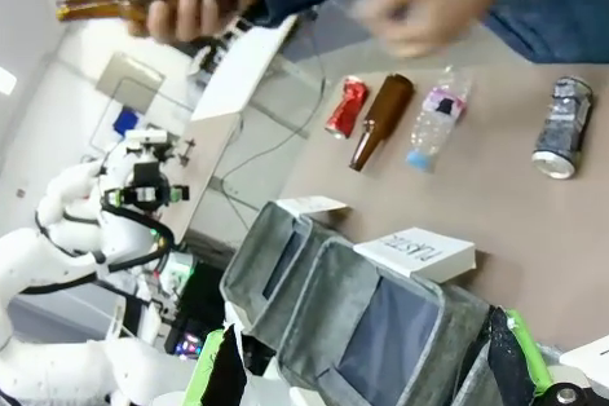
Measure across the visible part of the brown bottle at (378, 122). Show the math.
True size ≈ 19.7 cm
Edge pixels: (352, 169), (404, 78)
Apparent size = √((404 - 352)² + (169 - 78)²) = 105 px
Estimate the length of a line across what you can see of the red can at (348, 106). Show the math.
True size ≈ 12.8 cm
Edge pixels: (336, 135), (359, 81)
Apparent size = √((359 - 336)² + (135 - 81)²) = 59 px
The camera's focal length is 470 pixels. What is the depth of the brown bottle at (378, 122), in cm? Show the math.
Distance = focal length × true size / apparent size = 470 × 19.7 / 105 = 88.2 cm
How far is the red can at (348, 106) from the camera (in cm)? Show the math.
Distance = focal length × true size / apparent size = 470 × 12.8 / 59 = 102.0 cm
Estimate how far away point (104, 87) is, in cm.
447.4
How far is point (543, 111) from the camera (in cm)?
57.2
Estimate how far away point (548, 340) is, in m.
0.443
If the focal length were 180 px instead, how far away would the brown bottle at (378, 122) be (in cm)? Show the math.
Distance = focal length × true size / apparent size = 180 × 19.7 / 105 = 33.8 cm
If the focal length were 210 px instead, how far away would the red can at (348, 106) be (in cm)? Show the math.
Distance = focal length × true size / apparent size = 210 × 12.8 / 59 = 45.6 cm
